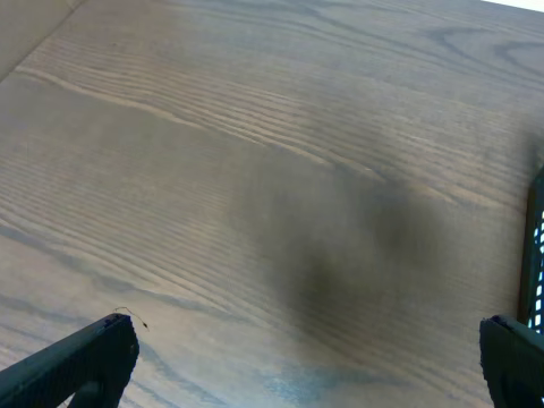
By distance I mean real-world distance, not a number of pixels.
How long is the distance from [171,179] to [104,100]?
0.520 ft

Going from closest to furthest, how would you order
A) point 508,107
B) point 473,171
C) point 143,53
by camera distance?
point 473,171
point 508,107
point 143,53

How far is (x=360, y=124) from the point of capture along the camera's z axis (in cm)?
42.3

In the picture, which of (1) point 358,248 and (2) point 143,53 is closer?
(1) point 358,248

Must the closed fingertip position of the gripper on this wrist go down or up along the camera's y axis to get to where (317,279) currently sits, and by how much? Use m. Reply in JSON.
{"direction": "down", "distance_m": 0.037}

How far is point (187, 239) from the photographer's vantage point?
37.6 centimetres

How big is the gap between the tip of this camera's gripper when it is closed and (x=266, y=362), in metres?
0.242

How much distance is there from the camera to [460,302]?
319 millimetres

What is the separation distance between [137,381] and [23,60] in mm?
463

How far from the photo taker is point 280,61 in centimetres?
48.3

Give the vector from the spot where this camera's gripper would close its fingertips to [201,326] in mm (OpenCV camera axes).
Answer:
(-70, 76, 240)

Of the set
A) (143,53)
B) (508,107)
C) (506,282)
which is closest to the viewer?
(506,282)

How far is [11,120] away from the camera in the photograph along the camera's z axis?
18.78 inches

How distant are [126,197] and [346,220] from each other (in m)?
0.235

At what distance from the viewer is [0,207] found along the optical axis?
0.418 m

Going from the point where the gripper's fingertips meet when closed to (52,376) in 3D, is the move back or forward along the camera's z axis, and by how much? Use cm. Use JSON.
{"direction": "back", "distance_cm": 2.6}

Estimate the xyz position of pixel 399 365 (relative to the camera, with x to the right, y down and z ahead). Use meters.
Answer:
(0.108, 0.136, 0.301)

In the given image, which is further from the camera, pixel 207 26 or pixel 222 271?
pixel 207 26

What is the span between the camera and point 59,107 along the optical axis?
0.480m

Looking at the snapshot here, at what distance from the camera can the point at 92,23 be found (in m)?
0.556

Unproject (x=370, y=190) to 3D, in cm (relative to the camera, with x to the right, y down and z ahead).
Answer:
(10.4, -1.4, 38.1)

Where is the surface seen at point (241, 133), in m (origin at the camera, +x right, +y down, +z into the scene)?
(-0.034, -0.082, 0.434)

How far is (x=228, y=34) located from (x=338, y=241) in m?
0.341

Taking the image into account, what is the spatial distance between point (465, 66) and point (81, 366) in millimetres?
515

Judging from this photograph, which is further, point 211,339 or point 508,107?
point 508,107

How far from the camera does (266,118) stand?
44.0 cm

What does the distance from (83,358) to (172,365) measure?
0.891 ft
